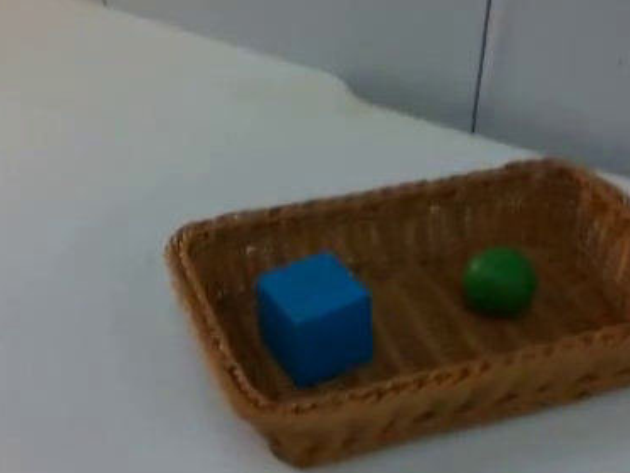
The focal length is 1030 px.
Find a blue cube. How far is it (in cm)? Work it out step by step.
Position in the image: (312, 302)
Opposite edges: (297, 261), (335, 375)
Apparent span = √((335 − 297)² + (375 − 261)²) = 120 px
Actual span ≈ 7.0 cm
Distance from the camera = focal length × actual span / apparent span = 1030 × 7.0 / 120 = 60.1 cm
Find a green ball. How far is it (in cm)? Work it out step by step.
Position in the image: (500, 277)
Opposite edges: (463, 282), (536, 282)
Apparent span = 536 − 463 = 73 px
Actual span ≈ 4.4 cm
Distance from the camera = focal length × actual span / apparent span = 1030 × 4.4 / 73 = 62.1 cm
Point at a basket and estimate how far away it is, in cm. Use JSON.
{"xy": [625, 290], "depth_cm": 65.1}
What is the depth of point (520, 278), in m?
0.623
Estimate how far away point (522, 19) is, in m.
0.806
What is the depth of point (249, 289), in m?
0.657
